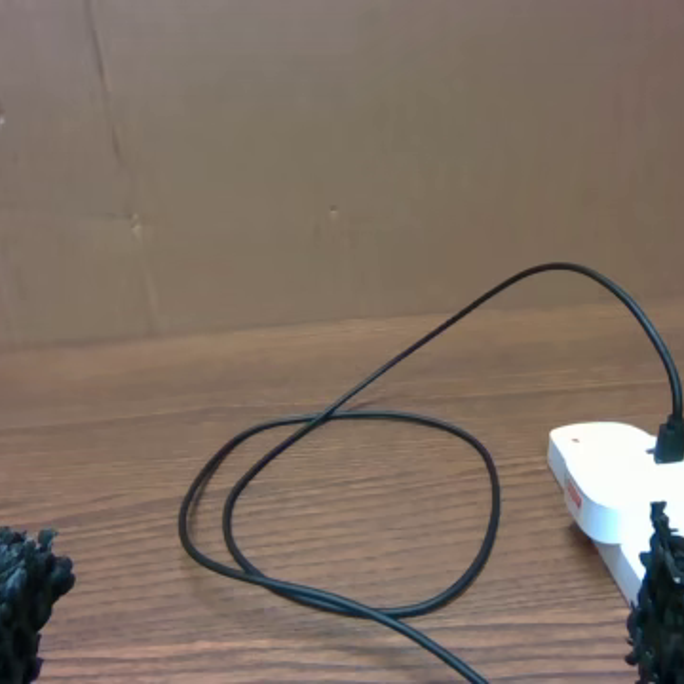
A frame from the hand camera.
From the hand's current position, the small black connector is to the right.
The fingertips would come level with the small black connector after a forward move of 184 mm.
